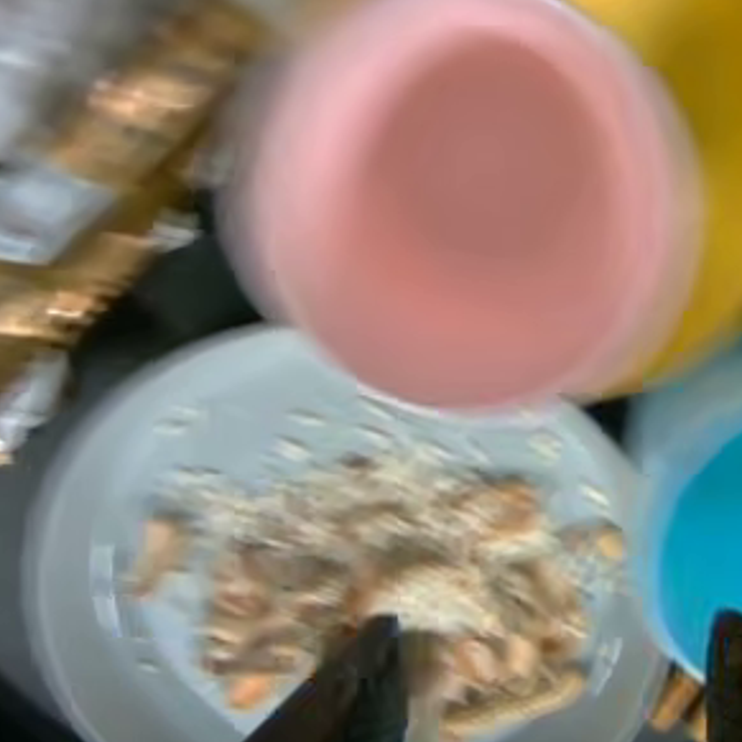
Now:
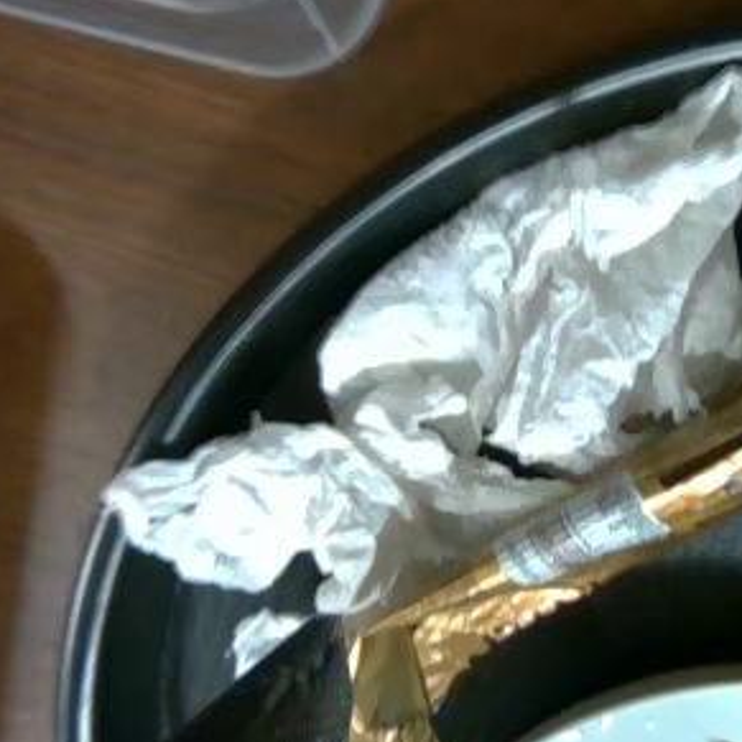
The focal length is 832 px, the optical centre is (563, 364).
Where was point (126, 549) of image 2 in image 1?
out of view
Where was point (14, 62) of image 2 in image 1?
out of view
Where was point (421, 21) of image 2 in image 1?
out of view
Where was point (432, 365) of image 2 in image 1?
out of view
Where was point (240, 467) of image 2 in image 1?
out of view
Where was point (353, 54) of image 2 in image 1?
out of view
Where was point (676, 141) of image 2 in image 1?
out of view
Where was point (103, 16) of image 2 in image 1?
out of view
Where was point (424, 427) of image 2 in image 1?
out of view
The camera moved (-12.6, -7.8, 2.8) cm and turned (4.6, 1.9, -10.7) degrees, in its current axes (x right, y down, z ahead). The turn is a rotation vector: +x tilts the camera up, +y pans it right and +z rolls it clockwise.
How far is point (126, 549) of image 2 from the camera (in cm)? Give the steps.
In image 1: out of view, so can't triangulate
Depth by eye ~ 18.1 cm
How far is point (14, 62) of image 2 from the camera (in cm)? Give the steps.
In image 1: out of view, so can't triangulate
Depth by eye ~ 17.2 cm
